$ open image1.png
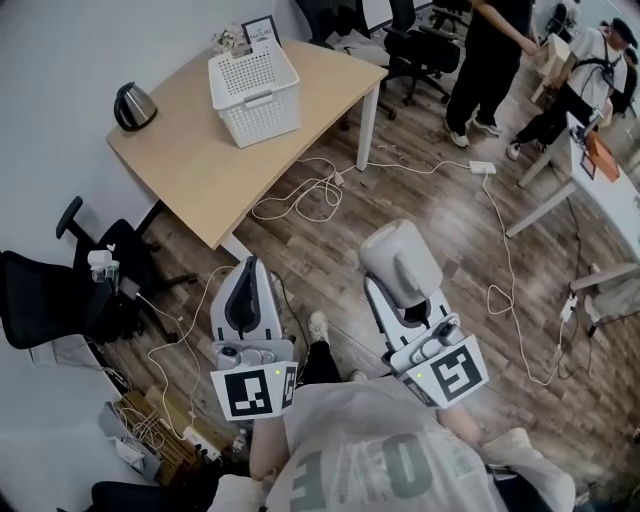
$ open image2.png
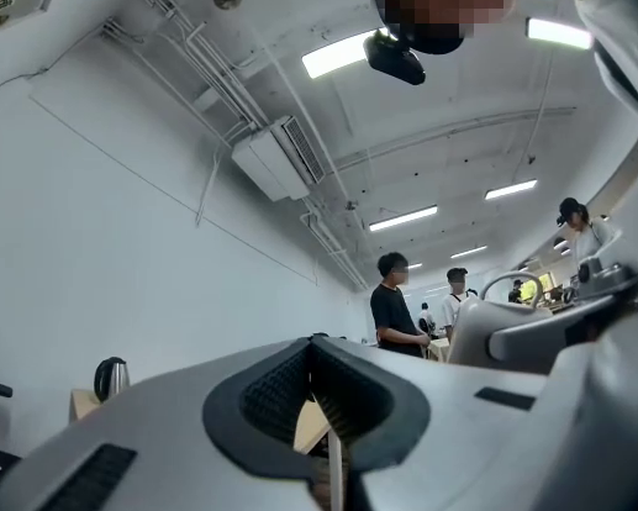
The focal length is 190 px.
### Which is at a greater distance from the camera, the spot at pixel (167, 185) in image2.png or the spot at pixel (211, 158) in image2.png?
spot at pixel (211, 158) in image2.png

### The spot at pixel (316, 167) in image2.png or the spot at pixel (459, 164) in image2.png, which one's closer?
spot at pixel (316, 167) in image2.png

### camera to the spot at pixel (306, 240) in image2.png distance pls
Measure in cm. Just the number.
381

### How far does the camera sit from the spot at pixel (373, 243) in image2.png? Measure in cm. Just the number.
581

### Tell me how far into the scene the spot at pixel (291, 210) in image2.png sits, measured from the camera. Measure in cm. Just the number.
345

